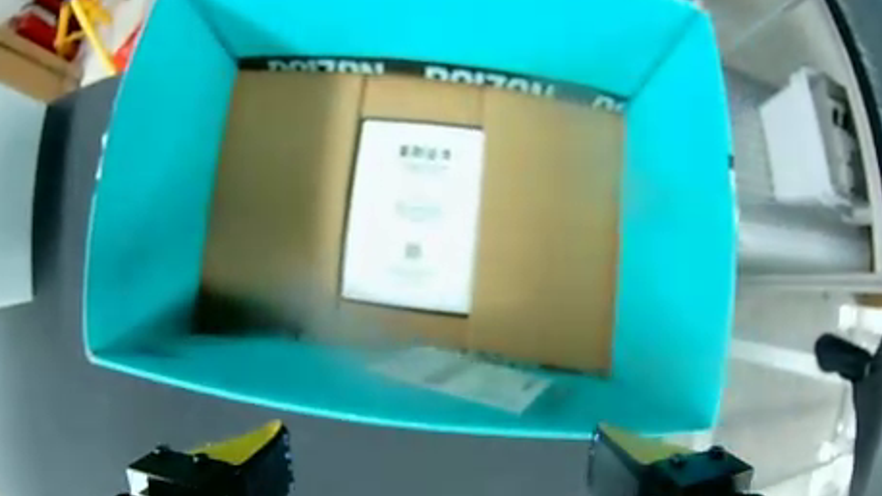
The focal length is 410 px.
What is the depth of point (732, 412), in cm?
42.7
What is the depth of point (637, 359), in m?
0.296
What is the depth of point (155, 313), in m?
0.266
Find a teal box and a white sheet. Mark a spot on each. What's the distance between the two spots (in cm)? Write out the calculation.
Teal box: at (693, 255), depth ~ 23.5 cm
White sheet: at (417, 213), depth ~ 34.3 cm
Offset across the image ~ 19.2 cm
Depth offset = 34.3 - 23.5 = 10.8 cm
Distance = sqrt(offset across the image**2 + depth offset**2) = sqrt(19.2**2 + 10.8**2) = 22.0 cm
